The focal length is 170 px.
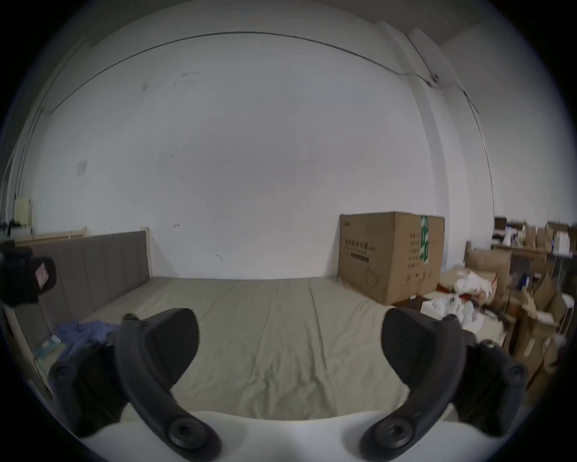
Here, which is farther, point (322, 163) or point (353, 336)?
point (322, 163)

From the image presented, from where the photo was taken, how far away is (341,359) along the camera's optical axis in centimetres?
41.8

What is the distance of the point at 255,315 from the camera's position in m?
0.693

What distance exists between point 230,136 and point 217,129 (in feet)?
0.422

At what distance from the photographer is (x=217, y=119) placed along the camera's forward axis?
108.9 cm

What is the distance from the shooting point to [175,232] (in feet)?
3.559

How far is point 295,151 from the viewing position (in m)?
1.218

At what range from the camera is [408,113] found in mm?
1415

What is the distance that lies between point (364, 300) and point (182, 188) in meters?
1.408

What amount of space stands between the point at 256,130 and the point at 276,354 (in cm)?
137.3

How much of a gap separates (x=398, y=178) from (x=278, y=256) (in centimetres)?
135.5

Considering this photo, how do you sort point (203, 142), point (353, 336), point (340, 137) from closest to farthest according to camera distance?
point (353, 336) < point (203, 142) < point (340, 137)

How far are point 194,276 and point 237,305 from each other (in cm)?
56.8

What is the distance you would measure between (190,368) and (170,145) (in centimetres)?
143.9

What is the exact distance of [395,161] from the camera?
138.4 cm

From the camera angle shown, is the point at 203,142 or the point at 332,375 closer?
the point at 332,375

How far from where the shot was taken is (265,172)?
3.900ft

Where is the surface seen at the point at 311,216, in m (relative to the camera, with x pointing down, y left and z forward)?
(-0.110, -0.171, 1.272)

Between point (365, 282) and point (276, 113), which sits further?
point (276, 113)

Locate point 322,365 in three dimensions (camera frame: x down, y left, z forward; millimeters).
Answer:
(394, -101, 395)

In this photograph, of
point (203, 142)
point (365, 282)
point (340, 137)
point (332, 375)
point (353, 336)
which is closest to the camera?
point (332, 375)

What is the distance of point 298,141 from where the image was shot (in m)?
1.217

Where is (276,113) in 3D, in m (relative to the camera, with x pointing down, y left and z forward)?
(-0.954, 0.100, 1.171)
